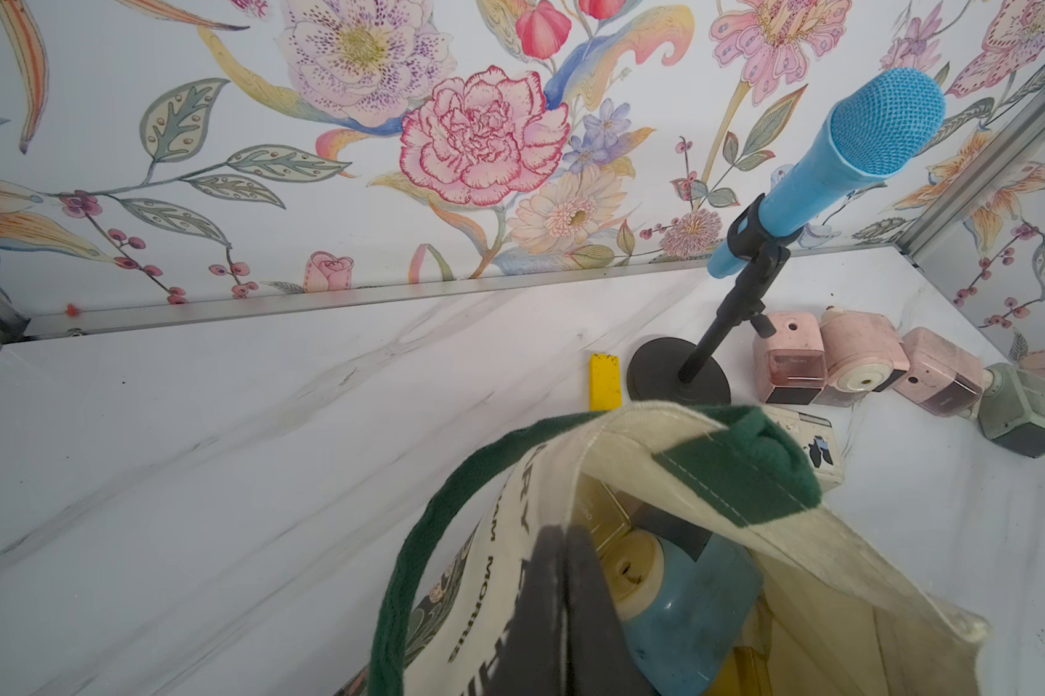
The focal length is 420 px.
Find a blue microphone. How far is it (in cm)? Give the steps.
Position in the image: (878, 127)
Edge pixels: (825, 119), (869, 184)
Span in pixels = √((869 - 825)² + (184 - 119)²) = 78 px
True span ≈ 4.1 cm
Distance from the camera = focal length · true span / span in pixels = 420 · 4.1 / 78 = 22.1 cm
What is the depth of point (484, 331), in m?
0.44
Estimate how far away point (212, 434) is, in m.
0.34
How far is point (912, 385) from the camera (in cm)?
48.1
